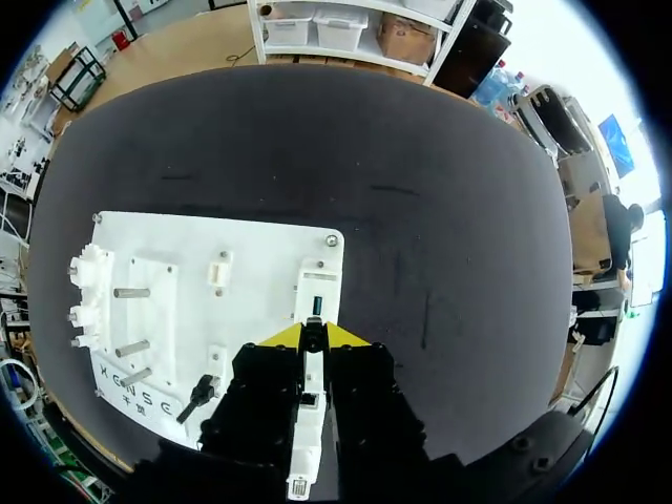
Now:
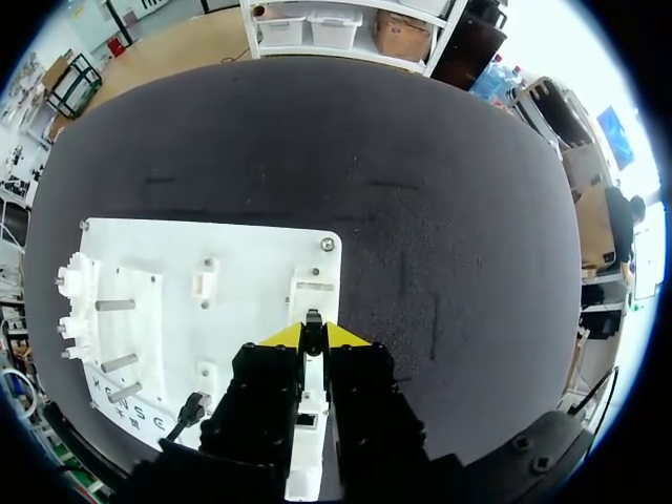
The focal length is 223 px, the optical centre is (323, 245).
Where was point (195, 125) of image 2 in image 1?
[210, 126]
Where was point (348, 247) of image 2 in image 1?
[349, 243]
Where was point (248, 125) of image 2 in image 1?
[260, 129]
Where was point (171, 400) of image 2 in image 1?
[180, 384]
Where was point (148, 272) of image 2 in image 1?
[164, 263]
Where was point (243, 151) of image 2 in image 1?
[256, 154]
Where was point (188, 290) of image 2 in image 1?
[203, 279]
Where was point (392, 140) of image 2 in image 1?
[393, 147]
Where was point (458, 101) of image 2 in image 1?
[458, 110]
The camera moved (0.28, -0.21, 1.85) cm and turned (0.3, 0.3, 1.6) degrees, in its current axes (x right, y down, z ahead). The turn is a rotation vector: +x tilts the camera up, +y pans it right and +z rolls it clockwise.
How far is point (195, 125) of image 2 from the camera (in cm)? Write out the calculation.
Match in image 1: (210, 126)
Lens distortion: too large to triangulate
Estimated depth: about 17.5 cm
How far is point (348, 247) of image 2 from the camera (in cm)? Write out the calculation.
Match in image 1: (349, 243)
Lens distortion: small
Without the rotation = (349, 243) rotated by (-0.3, -0.3, -1.6) degrees = (348, 243)
Parallax in y = 243 - 247 = -4 px, too small to triangulate
Estimated depth: about 16.2 cm
